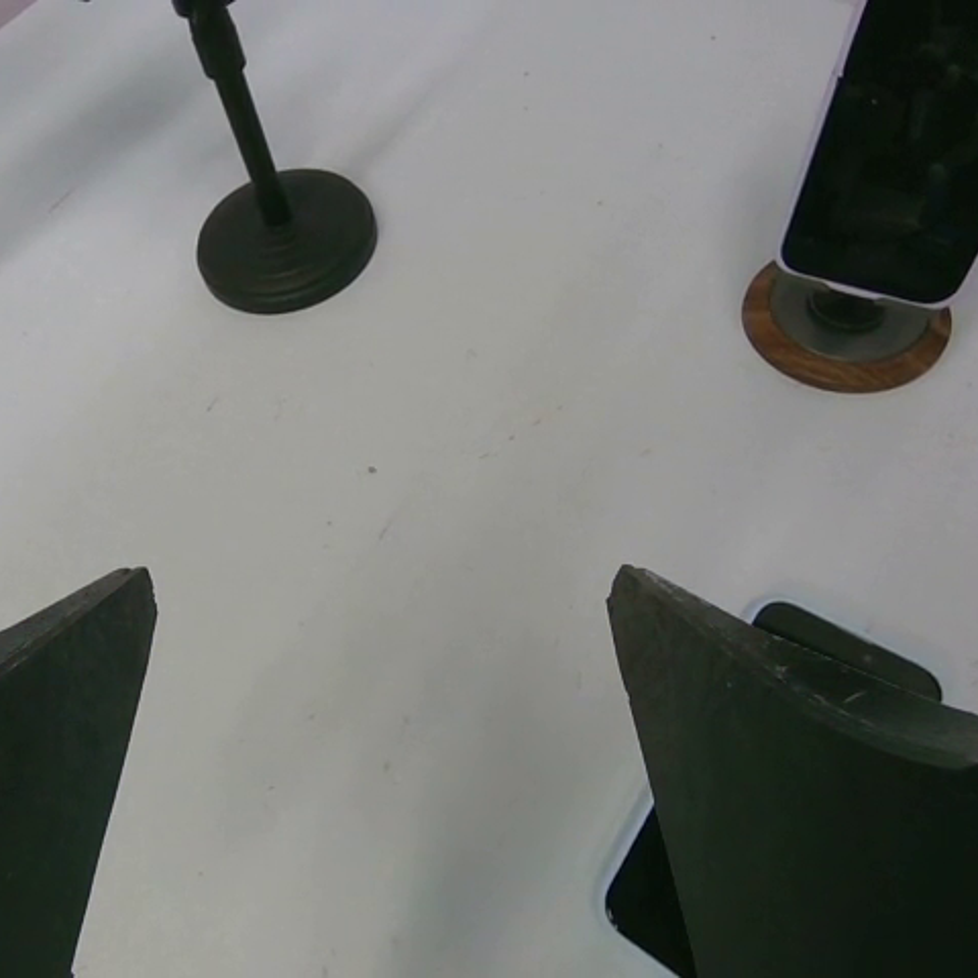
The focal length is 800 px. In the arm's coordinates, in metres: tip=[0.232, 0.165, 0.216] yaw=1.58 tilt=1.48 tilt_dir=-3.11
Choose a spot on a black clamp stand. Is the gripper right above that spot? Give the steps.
Black clamp stand: pixel (288, 239)
Going straight down, the gripper lands at: (476, 812)
Gap right in the image ≈ -0.090 m
Gap up in the image ≈ 0.321 m
Image right, in the arm's axes = (cos(yaw), sin(yaw)) = (cos(1.58), sin(1.58)) = (-0.009, 1.000)
Image up, in the arm's axes = (-sin(yaw), cos(yaw)) = (-1.000, -0.009)
Move = gap right · image right + gap up · image up = -0.090 · (-0.009, 1.000) + 0.321 · (-1.000, -0.009) = (-0.320, -0.093) m
Goal = tip + move = (0.232, 0.165) + (-0.320, -0.093) = (-0.088, 0.072) m
Distance to move = √((-0.320)² + (-0.093)²) = 0.333 m
Lined up (within 0.02 m)? 0.333 ≥ 0.02, so no
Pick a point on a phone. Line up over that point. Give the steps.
Phone: pixel (917, 161)
Going straight down, the gripper lands at: (476, 812)
Gap right in the image ≈ 0.190 m
Gap up in the image ≈ 0.200 m
Image right, in the arm's axes = (cos(yaw), sin(yaw)) = (cos(1.58), sin(1.58)) = (-0.009, 1.000)
Image up, in the arm's axes = (-sin(yaw), cos(yaw)) = (-1.000, -0.009)
Move = gap right · image right + gap up · image up = 0.190 · (-0.009, 1.000) + 0.200 · (-1.000, -0.009) = (-0.202, 0.188) m
Goal = tip + move = (0.232, 0.165) + (-0.202, 0.188) = (0.030, 0.353) m
Distance to move = √((-0.202)² + 0.188²) = 0.276 m
Lined up before moving (within 0.02 m)? 0.276 ≥ 0.02, so no
